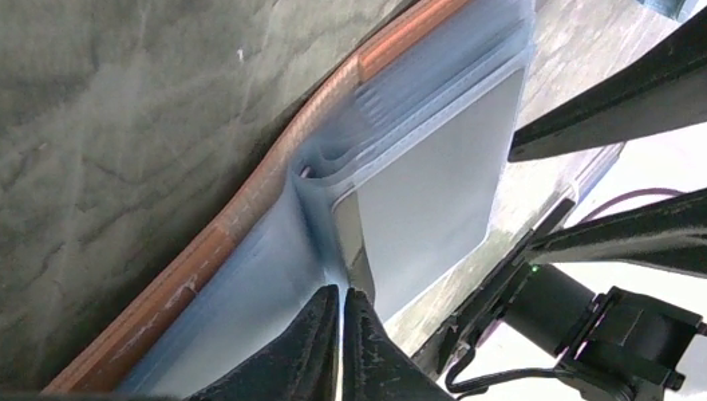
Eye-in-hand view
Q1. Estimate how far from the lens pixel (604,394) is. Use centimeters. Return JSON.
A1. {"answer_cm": 40.4}

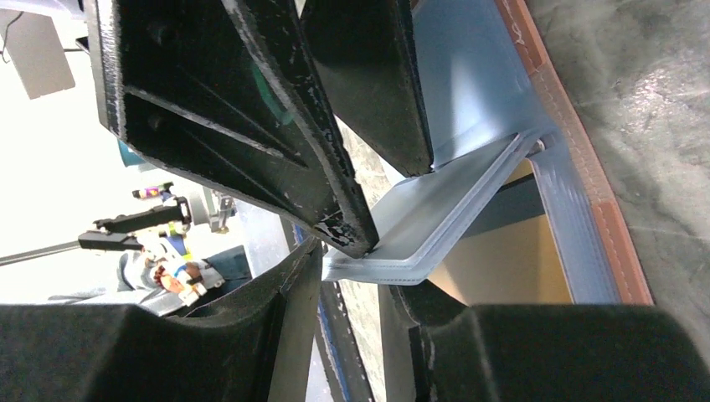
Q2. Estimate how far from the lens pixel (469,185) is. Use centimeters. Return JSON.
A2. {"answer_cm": 10.9}

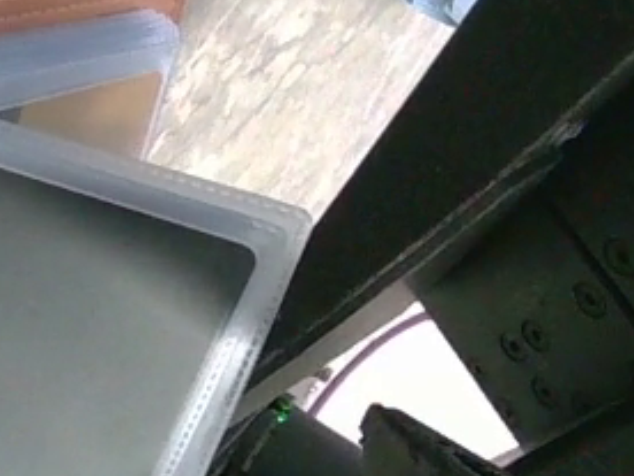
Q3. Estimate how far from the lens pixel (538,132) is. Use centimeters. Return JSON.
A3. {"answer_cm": 13.9}

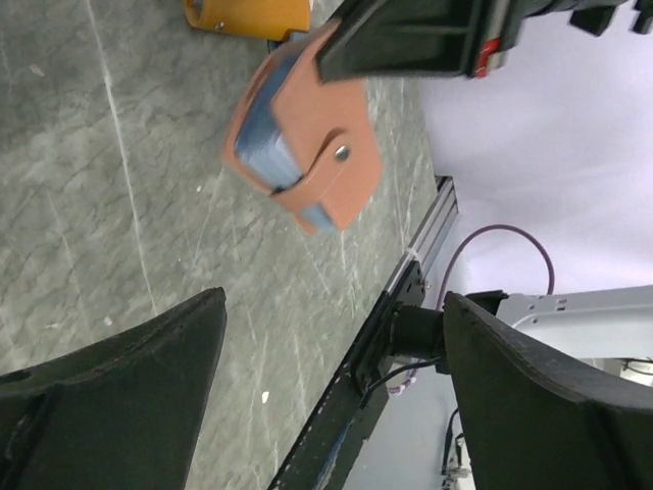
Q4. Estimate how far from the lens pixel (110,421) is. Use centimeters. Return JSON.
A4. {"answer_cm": 8.2}

